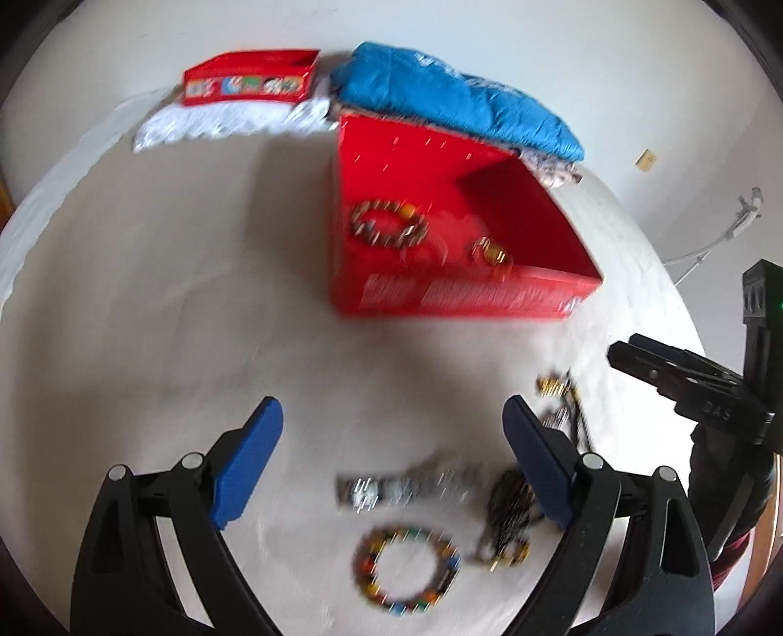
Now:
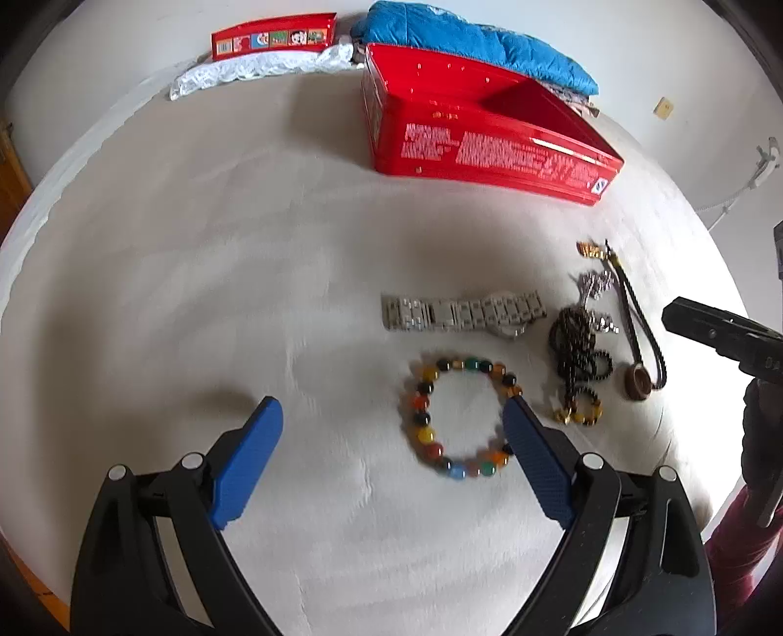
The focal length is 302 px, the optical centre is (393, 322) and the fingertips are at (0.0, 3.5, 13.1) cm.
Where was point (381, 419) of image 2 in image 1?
[337, 576]
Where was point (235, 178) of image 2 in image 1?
[189, 312]
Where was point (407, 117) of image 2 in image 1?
[368, 271]
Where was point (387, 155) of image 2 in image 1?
[345, 299]
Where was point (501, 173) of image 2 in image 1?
[468, 310]
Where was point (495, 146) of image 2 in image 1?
[464, 289]
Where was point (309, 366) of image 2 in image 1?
[277, 540]
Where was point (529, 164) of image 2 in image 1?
[499, 299]
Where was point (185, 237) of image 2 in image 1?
[146, 388]
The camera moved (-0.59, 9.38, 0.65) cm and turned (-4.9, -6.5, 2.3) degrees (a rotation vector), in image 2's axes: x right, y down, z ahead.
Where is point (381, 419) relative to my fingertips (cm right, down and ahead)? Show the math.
Match in image 1: (337, 576)
Lens distortion: too large to triangulate
Estimated depth ≈ 13.5 cm
Right of the camera ≈ -0.6 cm
Down from the camera ≈ 4.5 cm
Offset = (right, down, depth) - fingertips = (-0.6, 4.5, 13.5) - (0.0, 3.5, 13.1) = (-0.6, 1.0, 0.4) cm
If I closed now, would that point be between the fingertips? maybe
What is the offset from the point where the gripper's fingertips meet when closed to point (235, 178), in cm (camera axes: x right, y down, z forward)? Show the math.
Match in image 1: (189, 312)
Lens distortion: too large to triangulate
Estimated depth ≈ 19.5 cm
Right of the camera ≈ -12.5 cm
Down from the camera ≈ -11.4 cm
Offset = (right, down, depth) - fingertips = (-12.5, -11.4, 19.5) - (0.0, 3.5, 13.1) = (-12.5, -14.9, 6.4) cm
If I closed now, would that point be between the fingertips? no
